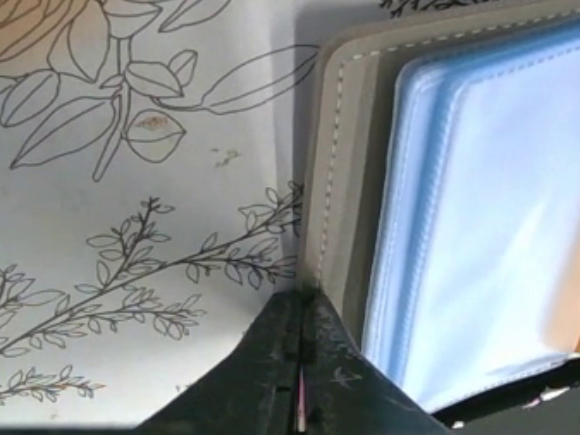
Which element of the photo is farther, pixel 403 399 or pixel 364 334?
pixel 364 334

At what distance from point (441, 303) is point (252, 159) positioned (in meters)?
0.052

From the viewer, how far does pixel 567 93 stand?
12.8cm

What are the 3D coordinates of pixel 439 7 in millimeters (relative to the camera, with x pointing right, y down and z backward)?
(24, -34, -118)

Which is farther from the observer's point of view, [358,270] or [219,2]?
[358,270]

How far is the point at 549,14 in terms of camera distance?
0.402 ft

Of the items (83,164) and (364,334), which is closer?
(83,164)

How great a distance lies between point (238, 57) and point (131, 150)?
0.022 metres

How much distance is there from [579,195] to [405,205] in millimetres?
40

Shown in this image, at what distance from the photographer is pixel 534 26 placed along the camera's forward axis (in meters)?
0.122

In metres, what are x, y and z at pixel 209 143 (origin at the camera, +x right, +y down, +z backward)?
(-0.013, -0.012, -0.121)

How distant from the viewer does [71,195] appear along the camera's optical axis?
118mm

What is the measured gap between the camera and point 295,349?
0.357 feet

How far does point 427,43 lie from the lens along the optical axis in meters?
0.118

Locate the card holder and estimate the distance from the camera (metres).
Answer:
[487, 219], 0.139 metres

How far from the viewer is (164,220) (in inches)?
5.02

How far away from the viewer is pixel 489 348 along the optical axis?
165 millimetres
